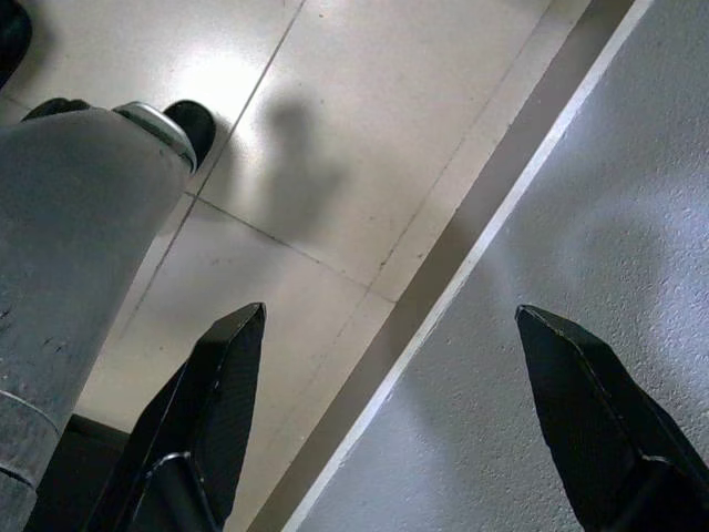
- Work out which of the surface at [382, 492] and the surface at [176, 448] is closer to the camera. Reply in plain English.
- The surface at [176, 448] is closer to the camera.
- The surface at [237, 18] or the surface at [366, 314], which one's closer? Reply in plain English.
- Pretty sure it's the surface at [237, 18].
- depth of the surface at [637, 171]
(Unit: inches) Reply in plain English.
- The camera is 17.8 inches from the surface at [637, 171].
- From this vantage point, how far off is the surface at [537, 135]? (Unit: inches) Reply in plain English.
- Around 24.3 inches.
- For this image, determine the depth of the surface at [632, 479]. (Unit: inches) Reply in plain English.
- About 2.7 inches.
